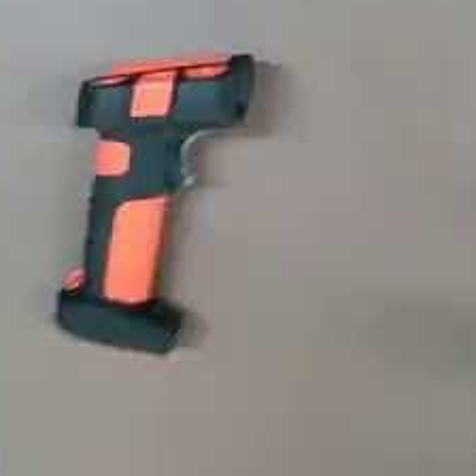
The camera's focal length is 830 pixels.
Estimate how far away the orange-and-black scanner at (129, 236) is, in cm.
49.7
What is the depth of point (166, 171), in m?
0.487
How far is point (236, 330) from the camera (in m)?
0.541
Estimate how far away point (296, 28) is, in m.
0.518
